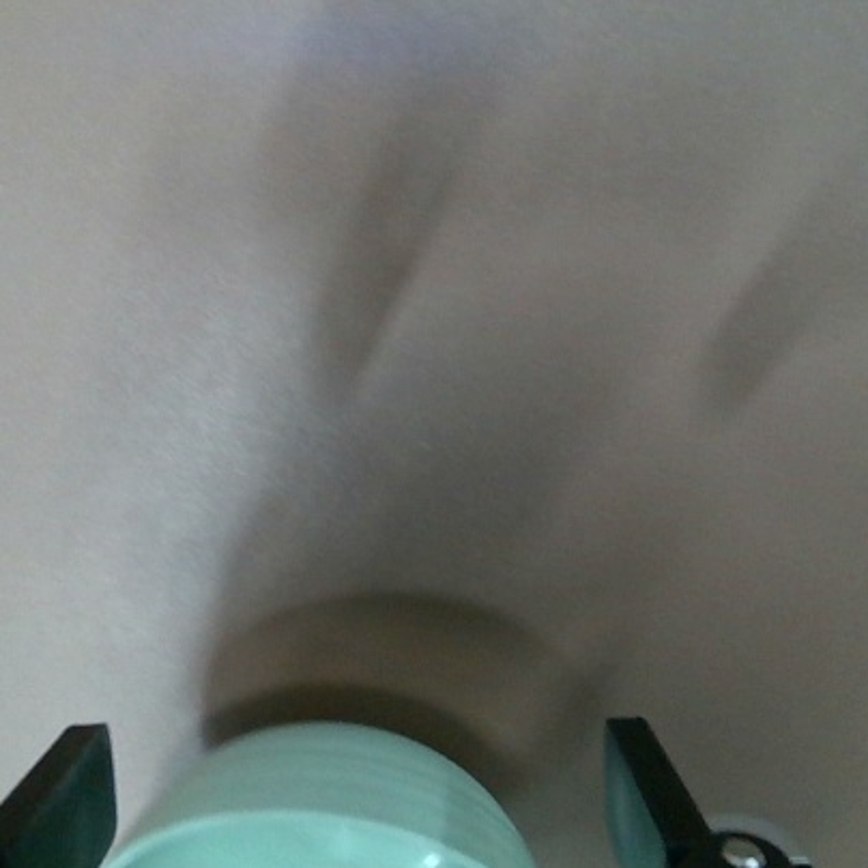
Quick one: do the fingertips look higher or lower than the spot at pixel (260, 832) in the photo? higher
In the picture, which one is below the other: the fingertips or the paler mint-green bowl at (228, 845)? the paler mint-green bowl at (228, 845)
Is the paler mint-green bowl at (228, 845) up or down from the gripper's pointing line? down
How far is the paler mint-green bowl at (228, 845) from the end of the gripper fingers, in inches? 5
